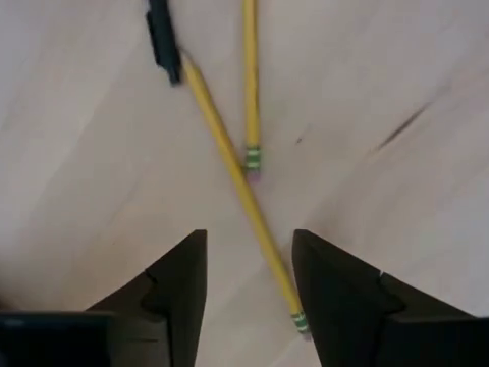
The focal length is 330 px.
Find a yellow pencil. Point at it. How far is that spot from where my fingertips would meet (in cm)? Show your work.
Where the fingertips would meet: pixel (241, 244), depth ≈ 11.0 cm
Yellow pencil: pixel (193, 74), depth ≈ 18.1 cm
Forward = object depth - fingertip depth = 18.1 - 11.0 = 7.1 cm
Right of the fingertips ≈ -2.0 cm
Down from the fingertips ≈ -8.0 cm
Distance = √(forward² + right² + down²) = √(7.1² + (-2.0)² + (-8.0)²) = 10.9 cm
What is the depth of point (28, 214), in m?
0.228
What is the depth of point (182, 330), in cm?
8.0
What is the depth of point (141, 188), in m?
0.207
